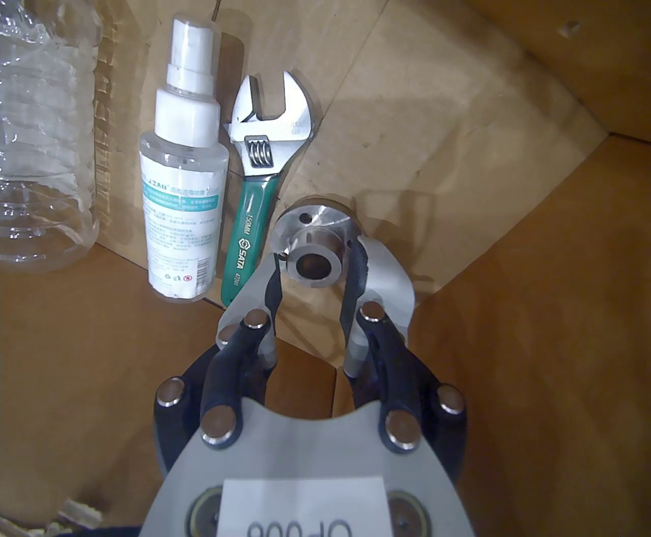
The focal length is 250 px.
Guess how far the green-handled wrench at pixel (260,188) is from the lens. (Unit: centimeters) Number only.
15
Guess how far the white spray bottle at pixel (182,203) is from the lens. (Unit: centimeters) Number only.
13
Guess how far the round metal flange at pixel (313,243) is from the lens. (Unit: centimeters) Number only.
13
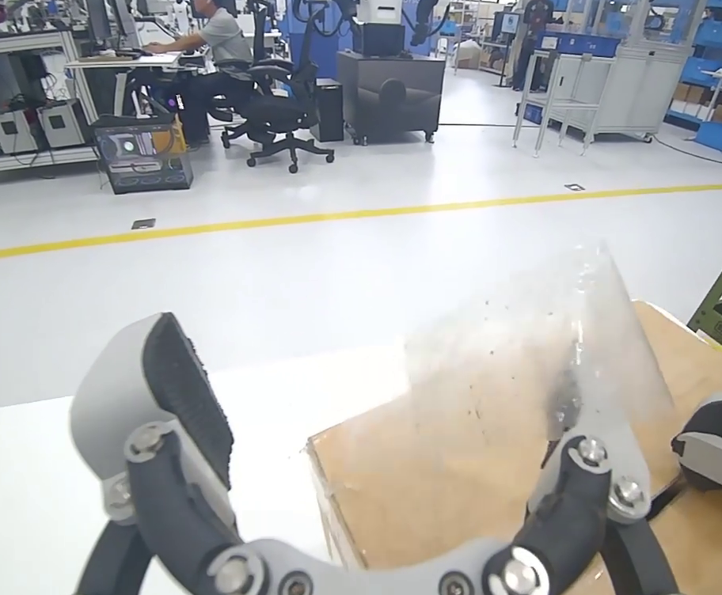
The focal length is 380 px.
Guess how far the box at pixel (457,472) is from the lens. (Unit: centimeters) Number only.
19
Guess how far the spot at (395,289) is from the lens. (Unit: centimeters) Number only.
172
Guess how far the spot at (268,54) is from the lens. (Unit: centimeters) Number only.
320
